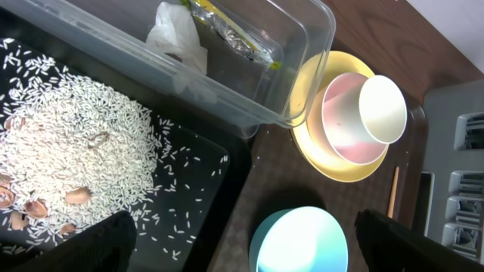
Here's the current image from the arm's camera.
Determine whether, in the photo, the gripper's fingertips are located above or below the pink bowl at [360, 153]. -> In the photo, the gripper's fingertips are below the pink bowl at [360, 153].
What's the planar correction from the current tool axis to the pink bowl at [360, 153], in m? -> Move 0.145m right and 0.080m down.
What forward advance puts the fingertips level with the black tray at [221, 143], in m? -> The black tray at [221, 143]: 0.184m.
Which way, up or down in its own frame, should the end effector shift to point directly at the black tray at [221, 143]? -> Go down.
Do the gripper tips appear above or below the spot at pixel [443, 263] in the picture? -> In the picture, the gripper tips are above the spot at pixel [443, 263].
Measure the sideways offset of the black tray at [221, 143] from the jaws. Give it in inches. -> Estimate: 1.0in left.
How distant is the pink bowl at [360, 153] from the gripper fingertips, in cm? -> About 25.4cm from the pink bowl at [360, 153].
